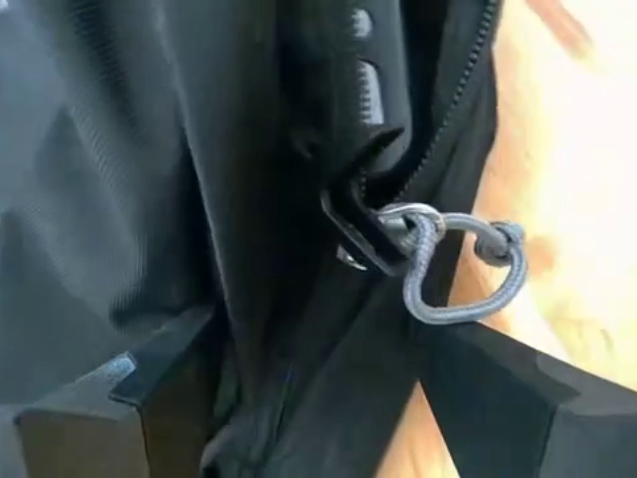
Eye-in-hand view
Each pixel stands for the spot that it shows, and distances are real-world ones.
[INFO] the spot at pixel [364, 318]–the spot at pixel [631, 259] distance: 7.9 cm
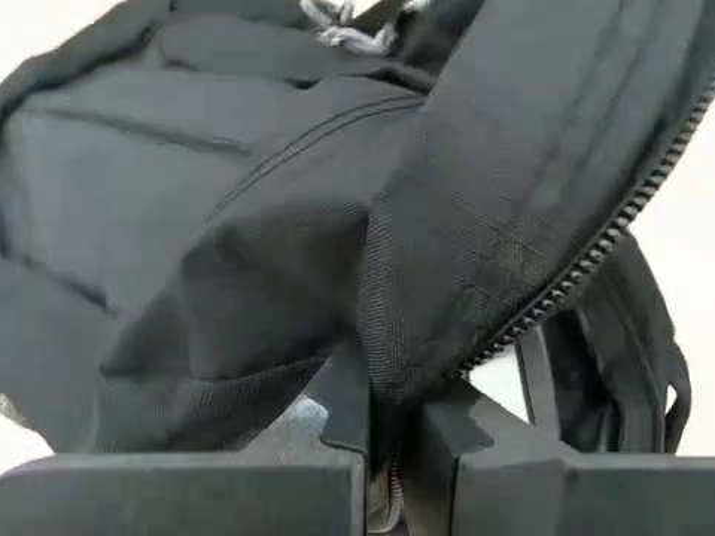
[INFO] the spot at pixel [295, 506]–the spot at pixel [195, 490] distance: 0.7 cm
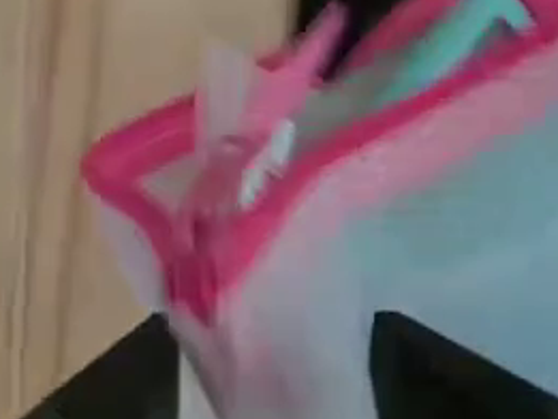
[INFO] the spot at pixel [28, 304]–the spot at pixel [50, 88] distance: 6.7 cm
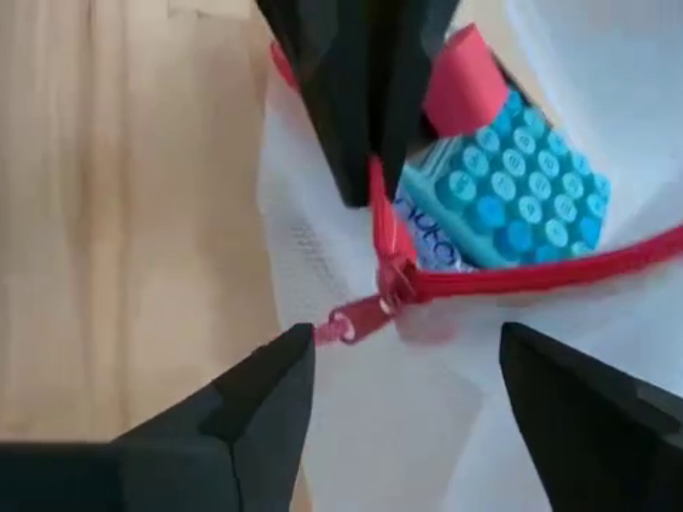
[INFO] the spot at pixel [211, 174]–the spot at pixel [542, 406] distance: 16.5 cm
